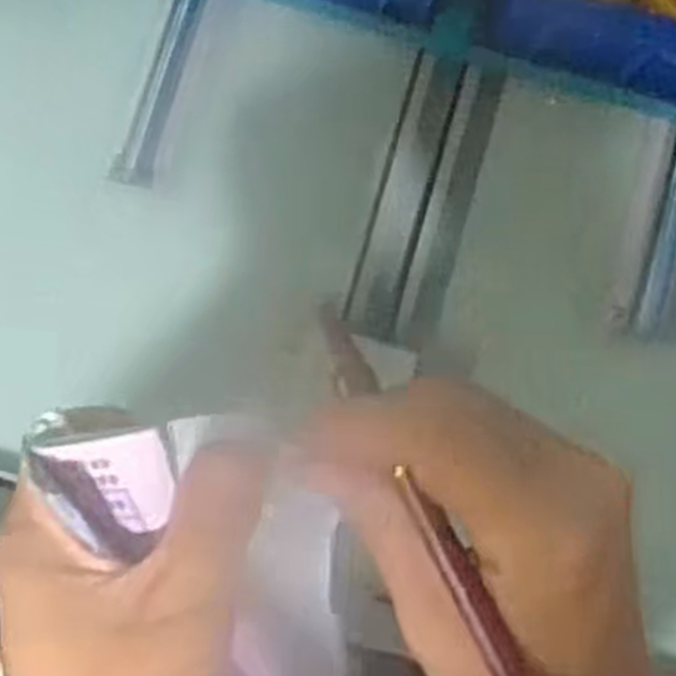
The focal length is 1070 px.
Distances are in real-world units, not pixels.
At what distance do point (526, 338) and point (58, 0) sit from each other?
39.1 cm

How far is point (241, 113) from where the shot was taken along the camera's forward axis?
712mm

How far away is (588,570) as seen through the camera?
0.27 meters

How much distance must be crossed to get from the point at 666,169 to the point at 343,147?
218mm

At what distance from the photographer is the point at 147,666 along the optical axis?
26.7cm

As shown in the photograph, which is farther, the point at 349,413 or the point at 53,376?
the point at 53,376

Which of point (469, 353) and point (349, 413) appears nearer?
point (349, 413)

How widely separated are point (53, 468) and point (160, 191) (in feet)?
1.49

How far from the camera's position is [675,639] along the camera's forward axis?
0.72 meters

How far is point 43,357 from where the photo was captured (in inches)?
28.19

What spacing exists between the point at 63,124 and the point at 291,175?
160mm

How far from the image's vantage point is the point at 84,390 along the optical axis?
71.9 cm

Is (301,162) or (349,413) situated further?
(301,162)

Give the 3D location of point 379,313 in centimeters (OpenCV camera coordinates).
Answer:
(2.6, -1.7, 70.1)

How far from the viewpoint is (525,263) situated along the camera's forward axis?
2.383 feet

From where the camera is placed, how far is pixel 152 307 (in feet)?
2.39

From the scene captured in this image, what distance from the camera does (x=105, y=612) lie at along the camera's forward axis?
0.27 m

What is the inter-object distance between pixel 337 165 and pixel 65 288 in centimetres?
20.3

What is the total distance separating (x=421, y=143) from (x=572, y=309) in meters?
0.15

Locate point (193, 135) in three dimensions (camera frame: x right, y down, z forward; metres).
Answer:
(-0.099, -0.138, 0.713)

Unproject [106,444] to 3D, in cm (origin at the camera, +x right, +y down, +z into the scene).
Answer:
(-6.2, 2.8, 28.8)
